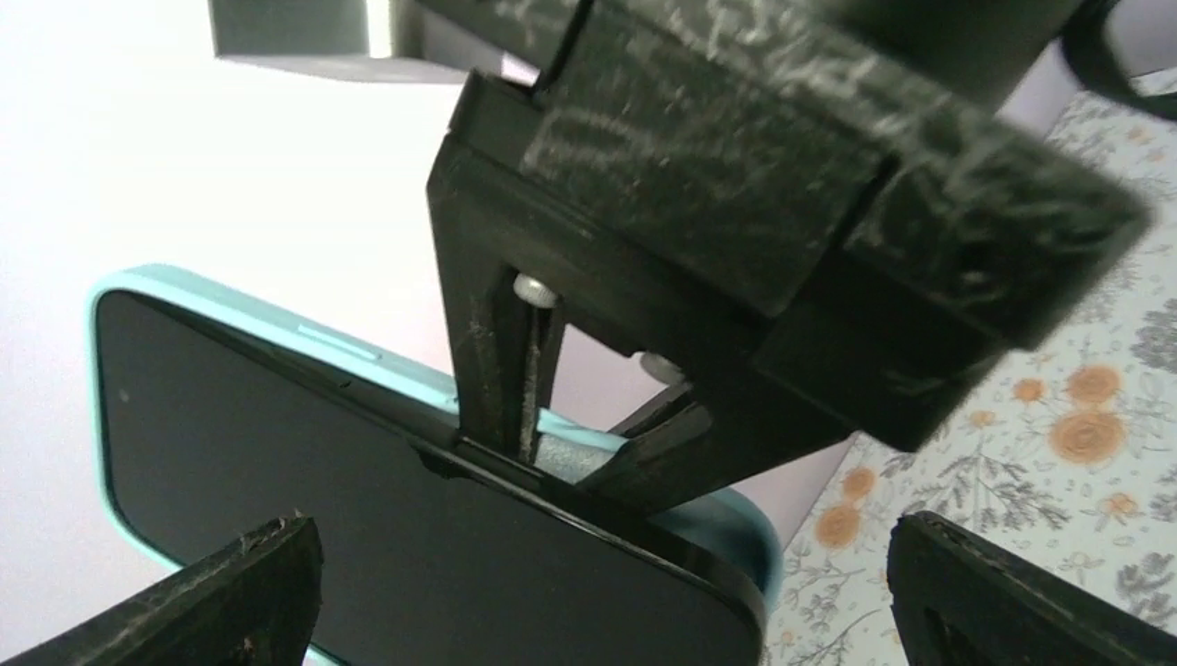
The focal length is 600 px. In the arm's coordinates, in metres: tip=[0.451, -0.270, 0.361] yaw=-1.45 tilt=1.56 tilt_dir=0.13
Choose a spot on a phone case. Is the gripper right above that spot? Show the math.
Phone case: at (721, 514)
Where the gripper would land: (602, 548)
Offset right in the picture ≈ 0.013 m
Offset up in the picture ≈ 0.010 m
Picture right, in the arm's axes = (cos(yaw), sin(yaw)) = (cos(-1.45), sin(-1.45)) = (0.121, -0.993)
Picture up, in the arm's axes = (-sin(yaw), cos(yaw)) = (0.993, 0.121)
Move = offset right × picture right + offset up × picture up = 0.013 × (0.121, -0.993) + 0.010 × (0.993, 0.121) = (0.012, -0.012) m
New position = tip + move = (0.451, -0.270) + (0.012, -0.012) = (0.463, -0.282) m
Distance to move = √(0.012² + (-0.012)²) = 0.017 m
Lined up (within 0.02 m)? 0.017 < 0.02, so yes
